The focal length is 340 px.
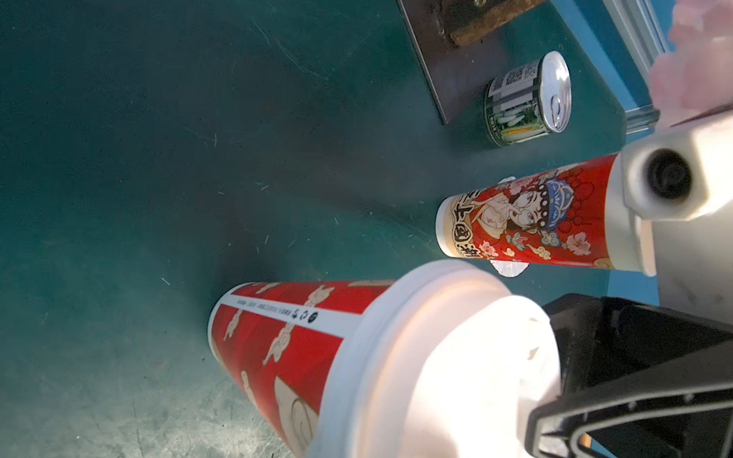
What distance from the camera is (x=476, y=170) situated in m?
0.385

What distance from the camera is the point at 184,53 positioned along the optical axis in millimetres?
208

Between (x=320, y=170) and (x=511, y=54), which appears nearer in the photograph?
(x=320, y=170)

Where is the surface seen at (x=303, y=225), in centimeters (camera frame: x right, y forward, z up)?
(-4.7, 25.0, 0.0)

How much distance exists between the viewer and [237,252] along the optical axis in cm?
22.0

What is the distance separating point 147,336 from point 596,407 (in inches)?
8.57

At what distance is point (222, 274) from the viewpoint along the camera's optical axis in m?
0.213

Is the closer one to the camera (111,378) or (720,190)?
(720,190)

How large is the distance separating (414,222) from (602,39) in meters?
0.480

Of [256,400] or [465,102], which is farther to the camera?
[465,102]

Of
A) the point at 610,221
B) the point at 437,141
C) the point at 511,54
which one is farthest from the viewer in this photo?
the point at 511,54

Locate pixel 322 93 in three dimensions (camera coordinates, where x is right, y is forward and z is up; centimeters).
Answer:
(-3.3, 26.5, 9.1)

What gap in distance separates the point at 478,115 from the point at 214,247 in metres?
0.306

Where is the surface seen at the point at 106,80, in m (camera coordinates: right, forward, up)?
(-0.134, 0.184, 0.070)

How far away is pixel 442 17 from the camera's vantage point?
34.7 cm

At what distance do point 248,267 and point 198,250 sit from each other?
32mm

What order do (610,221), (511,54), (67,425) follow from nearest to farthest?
(67,425), (610,221), (511,54)

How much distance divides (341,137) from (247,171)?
0.081 meters

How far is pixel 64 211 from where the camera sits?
0.557 ft

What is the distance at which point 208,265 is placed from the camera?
8.23 inches

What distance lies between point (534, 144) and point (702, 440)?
16.39 inches

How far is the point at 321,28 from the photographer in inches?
10.47

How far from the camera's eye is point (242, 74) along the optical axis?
228 millimetres
